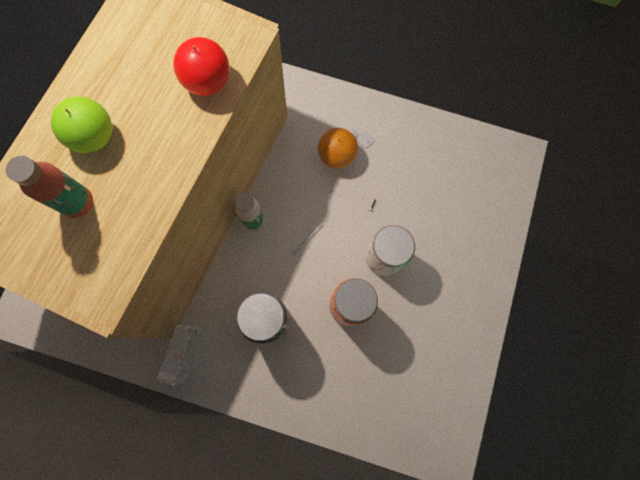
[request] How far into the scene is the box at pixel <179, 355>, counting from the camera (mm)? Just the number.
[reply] 763
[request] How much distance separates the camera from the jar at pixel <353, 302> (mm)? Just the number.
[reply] 719
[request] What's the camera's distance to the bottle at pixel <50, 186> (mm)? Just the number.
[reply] 518
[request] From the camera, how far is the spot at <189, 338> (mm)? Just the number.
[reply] 769
